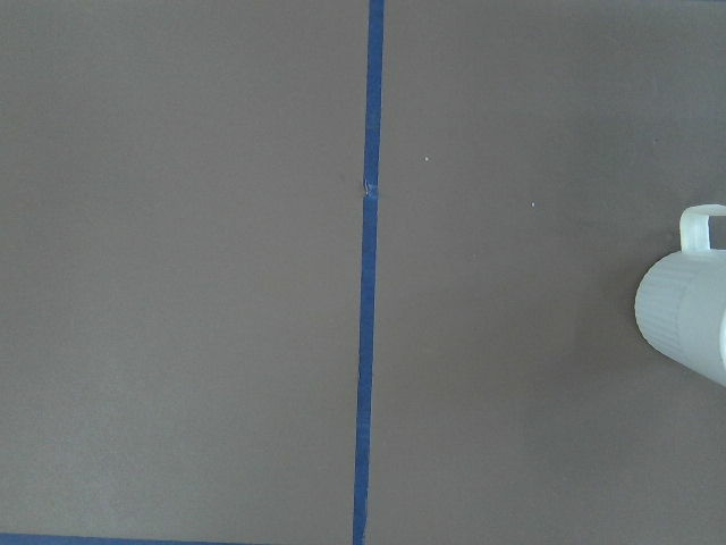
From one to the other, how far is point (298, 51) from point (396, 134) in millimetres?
83

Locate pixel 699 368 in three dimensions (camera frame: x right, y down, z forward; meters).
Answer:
(0.194, 0.054, 0.304)

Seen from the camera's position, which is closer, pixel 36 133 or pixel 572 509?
pixel 36 133

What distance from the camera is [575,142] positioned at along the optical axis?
1.149 feet

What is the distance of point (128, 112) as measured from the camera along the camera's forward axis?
349mm

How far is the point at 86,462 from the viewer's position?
374 mm

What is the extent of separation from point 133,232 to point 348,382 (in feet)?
0.587

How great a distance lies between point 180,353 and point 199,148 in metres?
0.141

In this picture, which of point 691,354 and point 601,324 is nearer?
point 691,354

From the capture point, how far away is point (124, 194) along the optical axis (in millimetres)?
355

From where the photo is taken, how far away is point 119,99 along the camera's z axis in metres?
0.348

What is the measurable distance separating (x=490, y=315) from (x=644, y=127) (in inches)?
6.31

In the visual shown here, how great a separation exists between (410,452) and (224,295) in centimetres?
17.0

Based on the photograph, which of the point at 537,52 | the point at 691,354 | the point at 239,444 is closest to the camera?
the point at 691,354

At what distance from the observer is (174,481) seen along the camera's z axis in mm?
376

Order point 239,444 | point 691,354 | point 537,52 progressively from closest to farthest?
point 691,354 → point 537,52 → point 239,444

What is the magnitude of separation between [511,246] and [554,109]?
0.094 meters

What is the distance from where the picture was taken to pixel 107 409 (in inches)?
14.58

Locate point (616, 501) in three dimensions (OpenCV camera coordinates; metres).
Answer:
(0.181, 0.161, 0.376)

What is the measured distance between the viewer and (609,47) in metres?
0.344

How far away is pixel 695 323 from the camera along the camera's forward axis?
29.0 cm

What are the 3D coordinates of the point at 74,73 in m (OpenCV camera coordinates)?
(-0.191, -0.133, 0.347)

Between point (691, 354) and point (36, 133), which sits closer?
point (691, 354)
